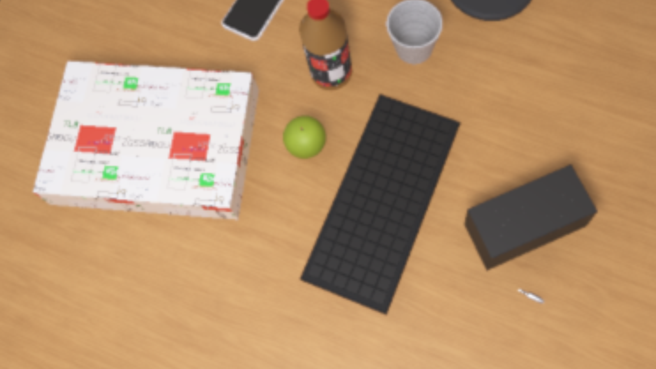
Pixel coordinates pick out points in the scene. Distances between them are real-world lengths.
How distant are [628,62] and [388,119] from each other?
1.249ft

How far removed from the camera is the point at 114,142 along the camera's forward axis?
1.201 meters

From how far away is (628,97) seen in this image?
1214mm

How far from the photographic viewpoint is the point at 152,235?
4.004 feet

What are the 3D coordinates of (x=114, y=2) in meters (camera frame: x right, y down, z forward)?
(-0.352, -0.299, 1.347)

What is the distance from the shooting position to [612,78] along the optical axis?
1225 mm

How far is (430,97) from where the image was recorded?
124.4 centimetres

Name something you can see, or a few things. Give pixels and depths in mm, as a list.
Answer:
- box (149,140): 1197 mm
- keyboard (381,203): 1187 mm
- cup (414,29): 1269 mm

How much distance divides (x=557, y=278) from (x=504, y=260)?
8.0 cm

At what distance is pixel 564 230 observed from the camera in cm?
111.6

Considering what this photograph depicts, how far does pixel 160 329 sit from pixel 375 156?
0.385 metres

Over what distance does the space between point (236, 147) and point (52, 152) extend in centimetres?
26.7

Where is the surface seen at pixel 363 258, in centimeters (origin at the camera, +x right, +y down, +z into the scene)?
(5.0, 10.2, 116.3)

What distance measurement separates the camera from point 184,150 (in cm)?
118.7

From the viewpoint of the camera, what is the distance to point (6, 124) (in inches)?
51.07
